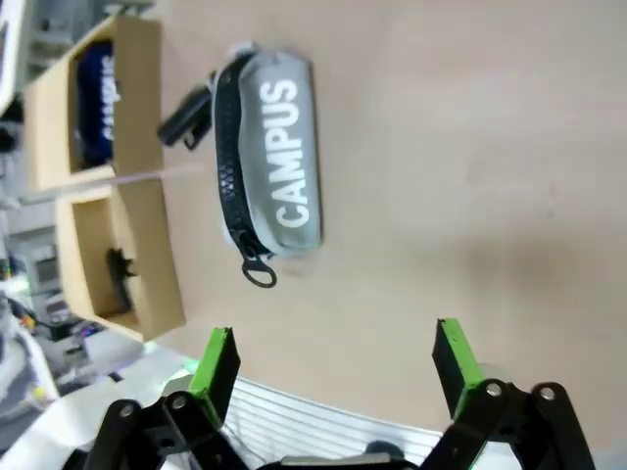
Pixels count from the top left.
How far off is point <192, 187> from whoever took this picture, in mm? approximately 475 mm
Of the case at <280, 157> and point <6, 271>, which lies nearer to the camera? the case at <280, 157>
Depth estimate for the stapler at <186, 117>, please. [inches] approximately 16 in
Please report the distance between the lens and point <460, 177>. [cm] approximately 30 cm
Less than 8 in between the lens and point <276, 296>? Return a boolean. false
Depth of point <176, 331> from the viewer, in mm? approximately 573 mm
